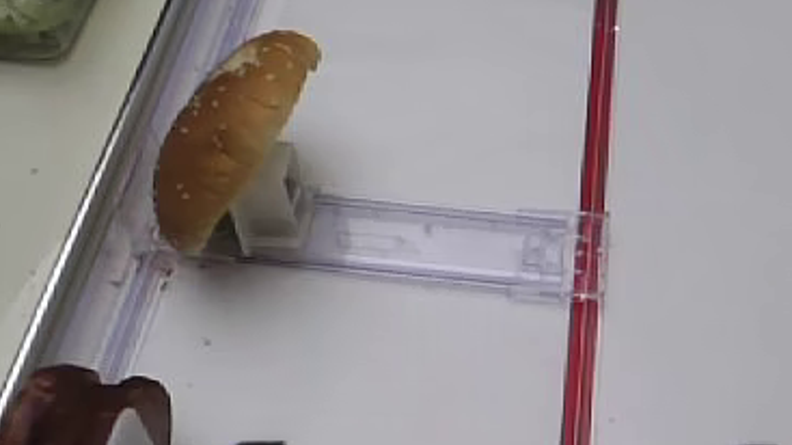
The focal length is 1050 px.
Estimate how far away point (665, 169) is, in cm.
43.3
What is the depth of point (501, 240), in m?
0.41
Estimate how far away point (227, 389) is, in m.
0.37
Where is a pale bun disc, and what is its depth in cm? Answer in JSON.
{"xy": [219, 139], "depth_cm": 34.0}
